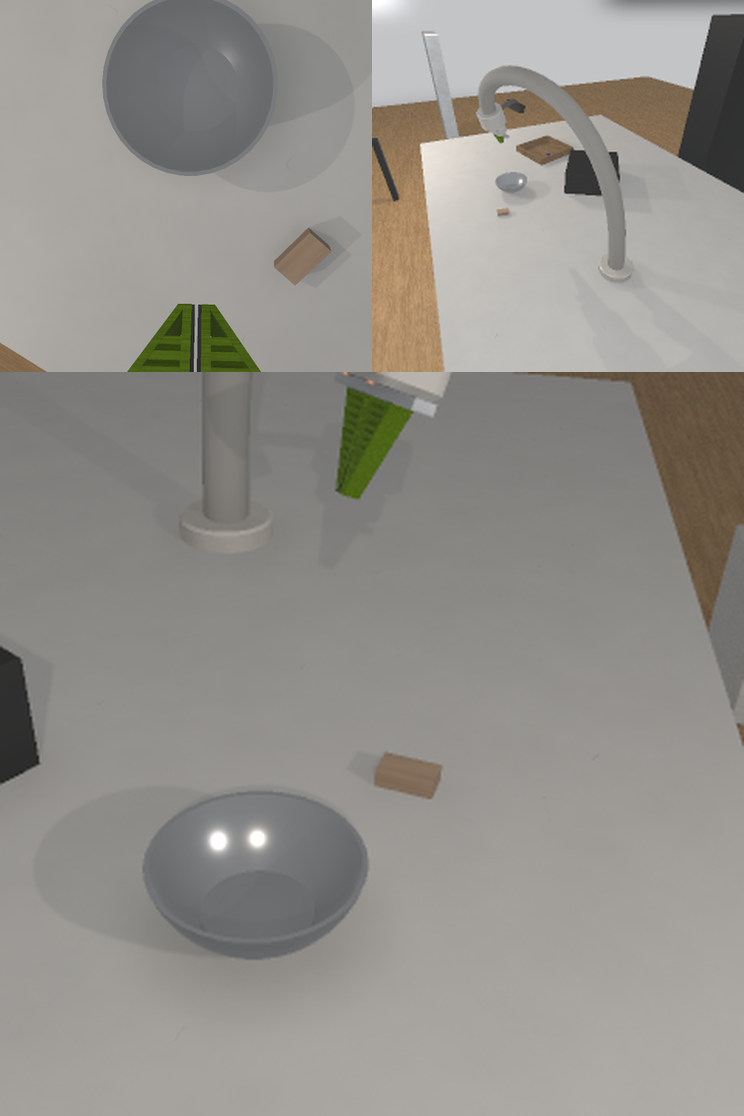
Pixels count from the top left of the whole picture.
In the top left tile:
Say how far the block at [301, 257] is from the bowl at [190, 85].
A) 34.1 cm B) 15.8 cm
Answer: B
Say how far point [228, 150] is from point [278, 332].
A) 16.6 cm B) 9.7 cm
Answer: A
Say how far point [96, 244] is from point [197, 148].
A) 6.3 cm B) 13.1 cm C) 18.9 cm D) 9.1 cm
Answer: B
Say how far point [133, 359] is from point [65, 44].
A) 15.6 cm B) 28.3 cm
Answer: B
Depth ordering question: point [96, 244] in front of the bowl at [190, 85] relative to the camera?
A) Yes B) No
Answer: B
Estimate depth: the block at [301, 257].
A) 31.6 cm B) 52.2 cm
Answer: A
